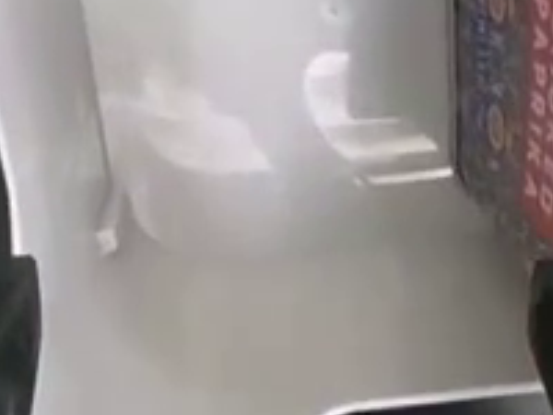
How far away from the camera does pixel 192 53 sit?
174 millimetres

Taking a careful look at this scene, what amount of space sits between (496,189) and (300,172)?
0.045m

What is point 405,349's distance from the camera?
0.167 metres

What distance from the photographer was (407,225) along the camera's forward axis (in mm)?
189

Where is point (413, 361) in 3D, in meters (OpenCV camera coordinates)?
(0.024, 0.027, 0.165)

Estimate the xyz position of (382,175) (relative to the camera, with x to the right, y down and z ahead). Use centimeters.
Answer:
(2.1, -0.7, 18.5)

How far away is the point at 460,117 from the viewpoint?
17.5 centimetres

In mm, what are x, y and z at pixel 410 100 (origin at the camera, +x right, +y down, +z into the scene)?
(26, -21, 180)

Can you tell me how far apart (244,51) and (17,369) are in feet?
0.314

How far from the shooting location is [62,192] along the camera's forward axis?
14.5cm

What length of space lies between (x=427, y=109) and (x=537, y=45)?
2.22 inches

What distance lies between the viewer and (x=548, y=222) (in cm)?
12.7

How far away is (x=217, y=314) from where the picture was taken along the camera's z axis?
0.563 ft

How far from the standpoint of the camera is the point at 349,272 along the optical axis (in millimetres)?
186

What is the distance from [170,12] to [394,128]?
1.98 inches

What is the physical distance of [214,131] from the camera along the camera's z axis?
0.591ft

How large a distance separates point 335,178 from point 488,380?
50 millimetres

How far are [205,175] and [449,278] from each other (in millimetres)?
53
